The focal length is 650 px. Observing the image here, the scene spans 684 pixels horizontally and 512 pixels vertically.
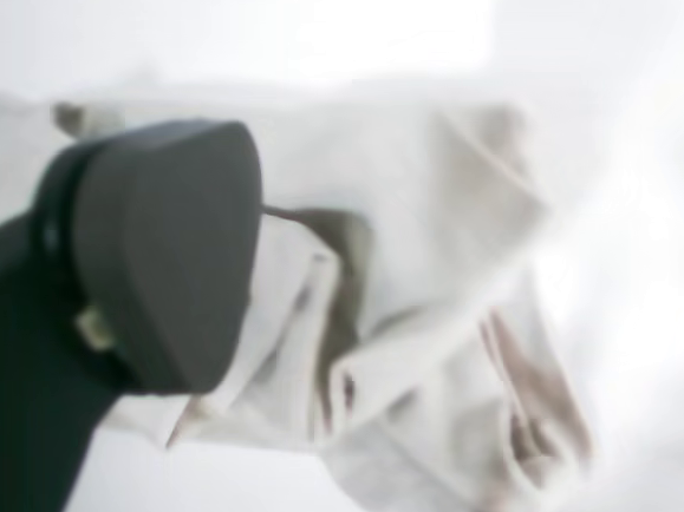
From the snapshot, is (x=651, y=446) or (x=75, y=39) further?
(x=75, y=39)

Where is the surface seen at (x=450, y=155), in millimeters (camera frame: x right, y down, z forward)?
(34, -32, 200)

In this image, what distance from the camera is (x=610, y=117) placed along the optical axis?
174 millimetres

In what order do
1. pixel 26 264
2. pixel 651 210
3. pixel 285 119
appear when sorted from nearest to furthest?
pixel 26 264
pixel 651 210
pixel 285 119

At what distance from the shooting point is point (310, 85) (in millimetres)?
238

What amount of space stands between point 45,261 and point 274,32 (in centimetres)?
19.4

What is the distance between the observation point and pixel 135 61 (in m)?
0.292

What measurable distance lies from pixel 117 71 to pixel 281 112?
0.094 meters

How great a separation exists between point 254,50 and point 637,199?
0.154 meters

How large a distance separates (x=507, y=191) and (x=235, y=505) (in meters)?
0.172

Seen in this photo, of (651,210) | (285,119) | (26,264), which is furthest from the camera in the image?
(285,119)

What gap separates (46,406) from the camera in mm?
72

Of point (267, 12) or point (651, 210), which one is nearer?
point (651, 210)

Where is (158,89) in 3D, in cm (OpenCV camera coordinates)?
(-7.1, -6.9, 28.5)

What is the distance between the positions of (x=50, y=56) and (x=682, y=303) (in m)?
0.292

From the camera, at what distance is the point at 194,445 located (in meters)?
0.293

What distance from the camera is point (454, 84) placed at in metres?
0.203

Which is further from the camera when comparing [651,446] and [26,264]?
[651,446]

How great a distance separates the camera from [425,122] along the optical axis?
20.5 cm

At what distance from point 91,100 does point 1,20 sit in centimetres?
7.7

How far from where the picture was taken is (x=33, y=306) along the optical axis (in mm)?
70

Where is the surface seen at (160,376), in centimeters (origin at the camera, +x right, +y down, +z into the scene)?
(-1.9, 1.3, 8.0)

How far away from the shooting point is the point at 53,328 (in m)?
0.073
